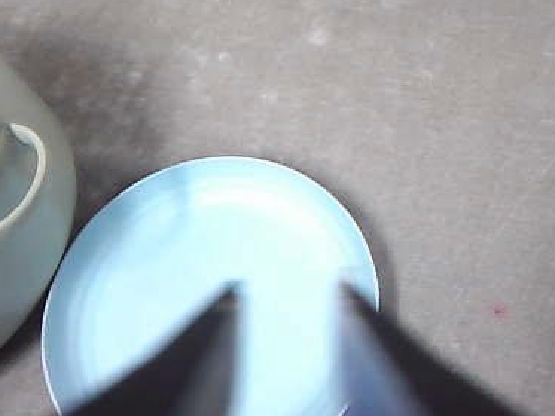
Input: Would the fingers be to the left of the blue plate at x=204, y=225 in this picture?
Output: No.
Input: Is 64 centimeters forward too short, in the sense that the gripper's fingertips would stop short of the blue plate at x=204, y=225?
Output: No.
